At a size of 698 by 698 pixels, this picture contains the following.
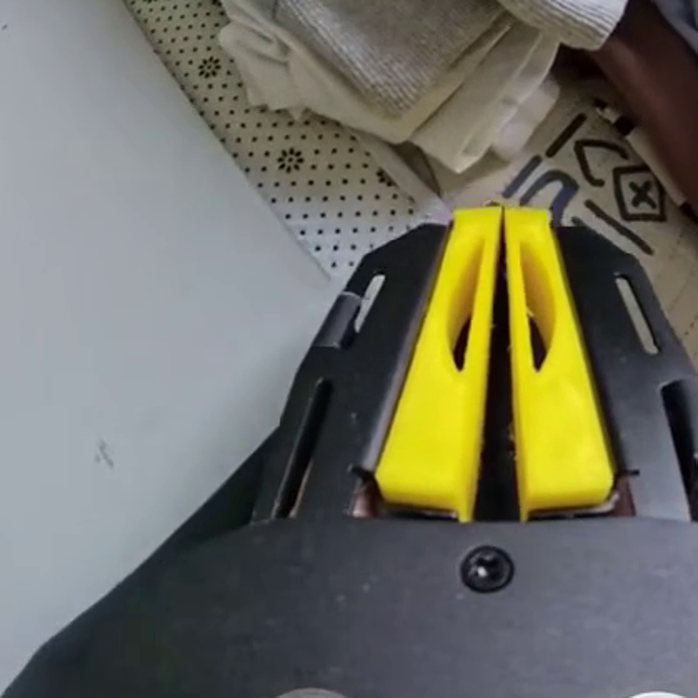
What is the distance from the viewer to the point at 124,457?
207mm

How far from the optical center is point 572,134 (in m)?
0.185

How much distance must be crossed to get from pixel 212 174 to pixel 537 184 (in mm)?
148

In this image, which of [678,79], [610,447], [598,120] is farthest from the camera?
[598,120]

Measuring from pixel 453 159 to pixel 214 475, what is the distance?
166 mm

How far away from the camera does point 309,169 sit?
7.71 inches

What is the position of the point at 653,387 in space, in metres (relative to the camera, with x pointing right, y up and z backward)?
(0.049, -0.009, -0.067)

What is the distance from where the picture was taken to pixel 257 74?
0.176 metres

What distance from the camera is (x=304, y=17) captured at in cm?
14.3

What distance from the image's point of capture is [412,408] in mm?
78

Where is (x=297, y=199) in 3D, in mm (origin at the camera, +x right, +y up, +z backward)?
(-24, 62, -197)

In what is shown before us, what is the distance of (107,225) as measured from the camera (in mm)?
206

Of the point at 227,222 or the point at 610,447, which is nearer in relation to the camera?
the point at 610,447

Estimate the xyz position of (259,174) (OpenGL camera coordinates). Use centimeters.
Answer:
(-4.2, 7.3, -19.8)

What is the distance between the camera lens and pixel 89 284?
20.7 cm

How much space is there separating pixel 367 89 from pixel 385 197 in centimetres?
5.2

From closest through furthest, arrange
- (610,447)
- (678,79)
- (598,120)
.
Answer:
(610,447) → (678,79) → (598,120)

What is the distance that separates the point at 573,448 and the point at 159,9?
26.8 centimetres

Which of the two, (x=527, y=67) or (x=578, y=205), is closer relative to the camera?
(x=527, y=67)

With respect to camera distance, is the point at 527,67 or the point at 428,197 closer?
the point at 527,67

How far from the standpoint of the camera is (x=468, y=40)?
0.466ft

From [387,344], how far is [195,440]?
5.65 inches

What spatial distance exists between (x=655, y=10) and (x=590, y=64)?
4.2 cm
